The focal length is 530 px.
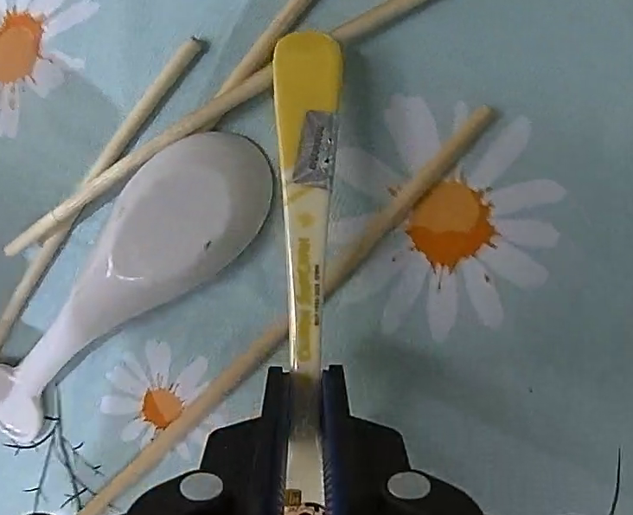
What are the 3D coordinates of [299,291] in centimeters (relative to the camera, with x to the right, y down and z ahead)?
(-0.4, 0.7, 11.7)

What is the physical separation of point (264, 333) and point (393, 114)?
71 millimetres

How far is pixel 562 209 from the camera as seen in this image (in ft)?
0.445

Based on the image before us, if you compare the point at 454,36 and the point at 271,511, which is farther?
the point at 454,36

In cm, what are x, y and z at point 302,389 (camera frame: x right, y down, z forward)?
(-0.3, 3.0, 12.0)

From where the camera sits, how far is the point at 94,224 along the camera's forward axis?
6.11 inches

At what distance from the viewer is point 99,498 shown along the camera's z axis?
0.165 meters

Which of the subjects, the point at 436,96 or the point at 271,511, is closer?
the point at 271,511

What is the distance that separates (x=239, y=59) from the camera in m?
0.144

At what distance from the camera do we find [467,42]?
0.442 feet

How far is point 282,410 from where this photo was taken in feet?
0.336

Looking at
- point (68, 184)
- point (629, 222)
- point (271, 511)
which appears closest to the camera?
point (271, 511)

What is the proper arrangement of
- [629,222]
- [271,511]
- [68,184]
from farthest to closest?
[68,184] → [629,222] → [271,511]

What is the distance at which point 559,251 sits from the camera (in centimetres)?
13.7

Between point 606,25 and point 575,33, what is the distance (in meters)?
0.011

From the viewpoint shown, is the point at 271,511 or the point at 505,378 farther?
the point at 505,378

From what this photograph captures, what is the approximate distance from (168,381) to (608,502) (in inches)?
5.83

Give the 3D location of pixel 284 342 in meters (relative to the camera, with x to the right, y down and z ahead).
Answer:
(-0.009, 0.024, 0.150)

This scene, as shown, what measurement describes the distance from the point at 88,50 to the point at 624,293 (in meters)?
0.180

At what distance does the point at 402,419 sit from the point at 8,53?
17.9cm

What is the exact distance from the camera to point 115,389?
0.526 feet

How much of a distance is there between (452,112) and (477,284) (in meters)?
0.047

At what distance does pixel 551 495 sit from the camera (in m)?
0.144
